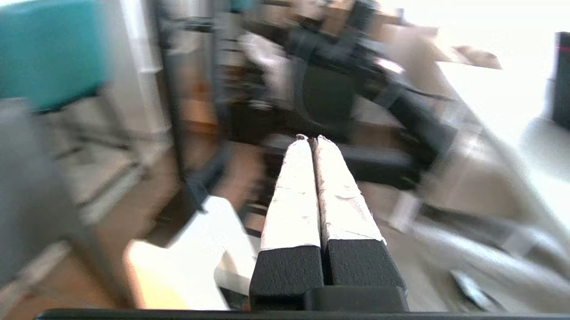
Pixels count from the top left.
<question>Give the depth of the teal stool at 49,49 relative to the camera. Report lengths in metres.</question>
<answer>0.826 metres</answer>
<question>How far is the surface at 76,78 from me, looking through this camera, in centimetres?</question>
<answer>95.1 centimetres</answer>
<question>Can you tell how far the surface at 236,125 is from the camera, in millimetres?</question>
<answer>1761 millimetres</answer>
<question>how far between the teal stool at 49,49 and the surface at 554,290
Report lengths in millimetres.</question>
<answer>1969 millimetres</answer>
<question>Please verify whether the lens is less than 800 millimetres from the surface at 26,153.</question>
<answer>yep</answer>
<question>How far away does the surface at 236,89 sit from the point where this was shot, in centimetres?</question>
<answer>172.8 centimetres</answer>
